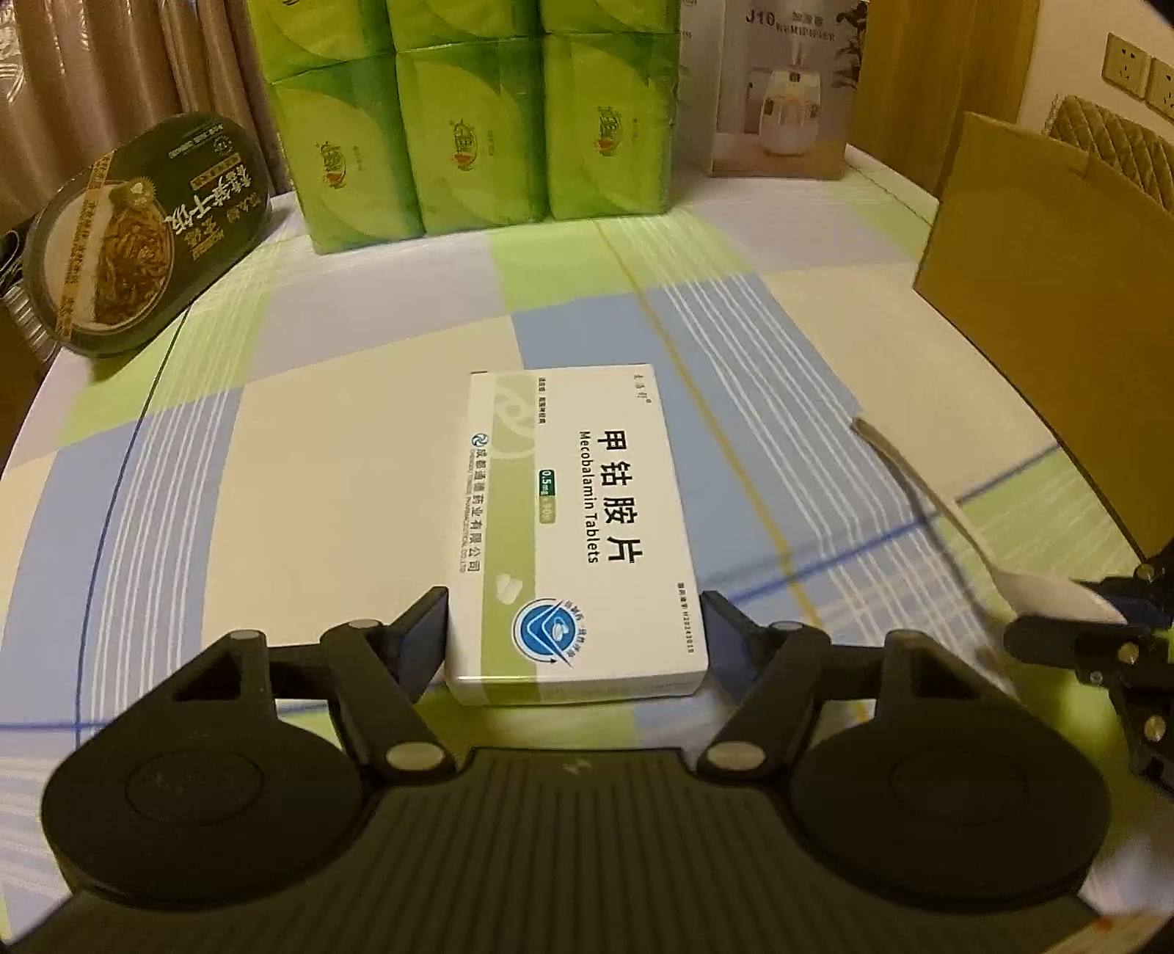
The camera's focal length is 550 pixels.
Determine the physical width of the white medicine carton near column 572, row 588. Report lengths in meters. 0.065 meters
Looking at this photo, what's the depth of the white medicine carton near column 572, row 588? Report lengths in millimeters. 143 millimeters
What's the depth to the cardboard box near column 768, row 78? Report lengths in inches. 12.6 inches
